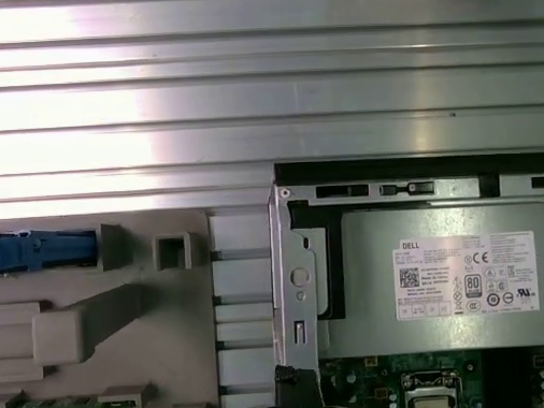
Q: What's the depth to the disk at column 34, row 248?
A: Around 24.5 centimetres.
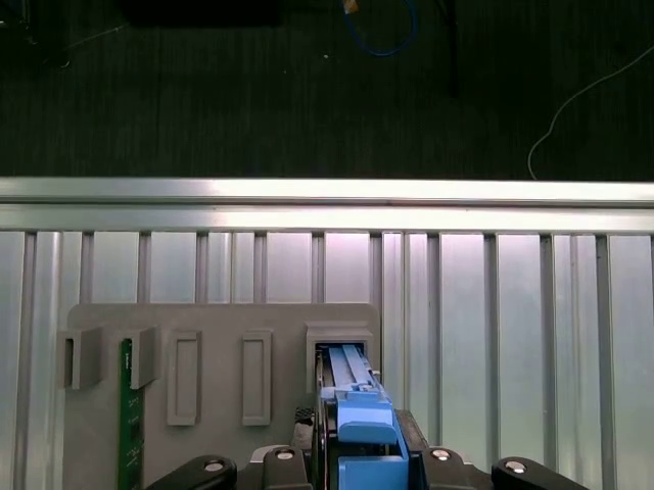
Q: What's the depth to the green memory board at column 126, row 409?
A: Around 24.3 centimetres.
